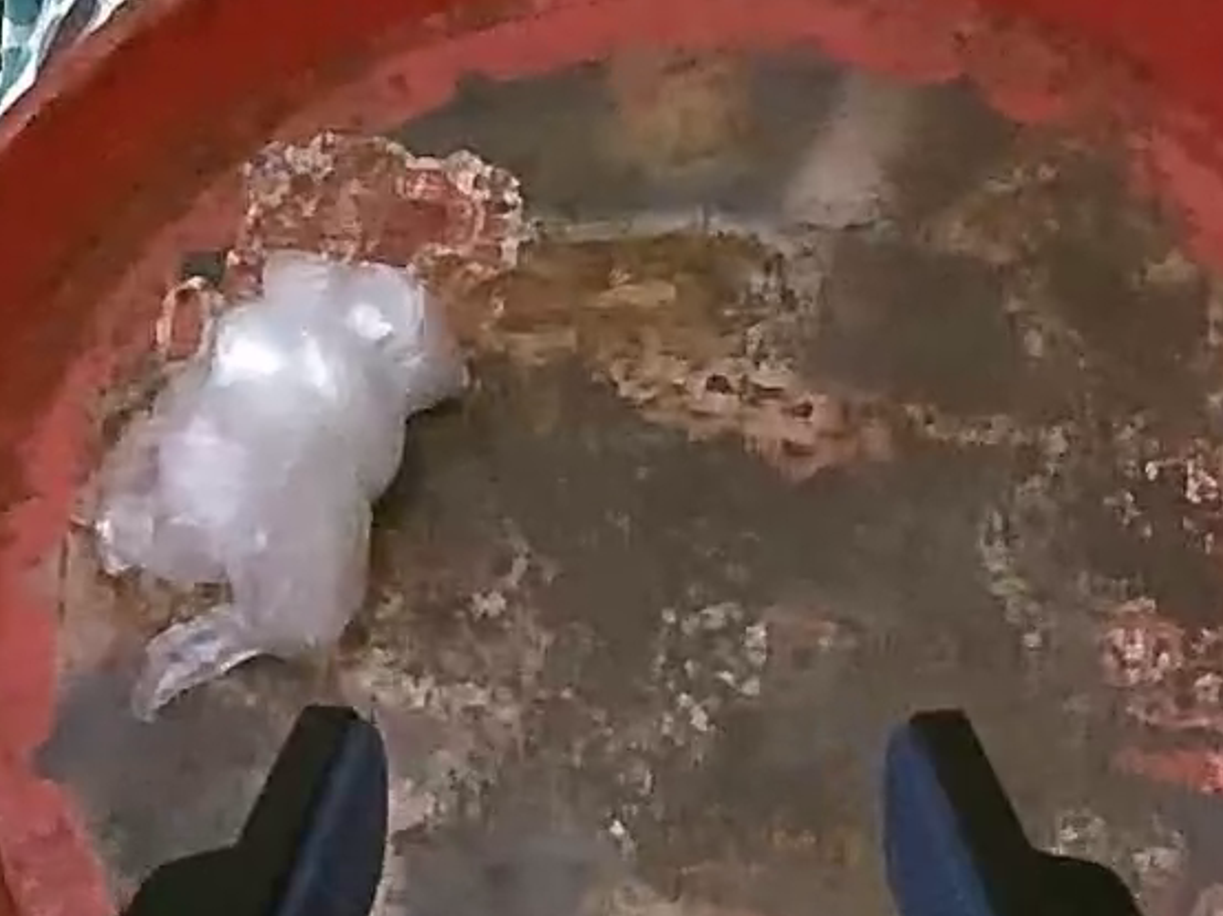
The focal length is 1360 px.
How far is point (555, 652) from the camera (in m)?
0.231
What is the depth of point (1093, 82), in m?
0.291
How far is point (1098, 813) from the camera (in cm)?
20.4
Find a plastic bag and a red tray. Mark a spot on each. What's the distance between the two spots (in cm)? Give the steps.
Plastic bag: pixel (254, 471), depth ≈ 21.0 cm
Red tray: pixel (990, 312), depth ≈ 26.0 cm
Difference in the image plane ≈ 13.3 cm
Depth difference = 26.0 - 21.0 = 5.0 cm
Distance = sqrt(difference in the image plane^2 + depth difference^2) = sqrt(13.3^2 + 5.0^2) = 14.2 cm
